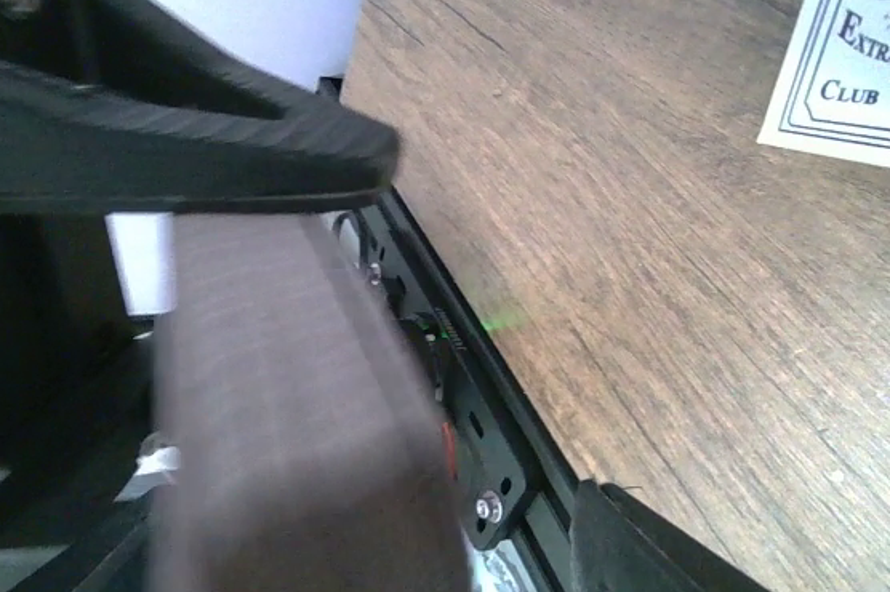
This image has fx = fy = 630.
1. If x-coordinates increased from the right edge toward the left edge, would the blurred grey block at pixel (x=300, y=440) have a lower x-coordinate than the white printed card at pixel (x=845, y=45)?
no
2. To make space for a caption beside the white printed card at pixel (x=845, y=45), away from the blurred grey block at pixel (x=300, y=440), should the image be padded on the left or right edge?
right
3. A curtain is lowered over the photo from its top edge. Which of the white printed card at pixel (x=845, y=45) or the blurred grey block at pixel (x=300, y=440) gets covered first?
the white printed card
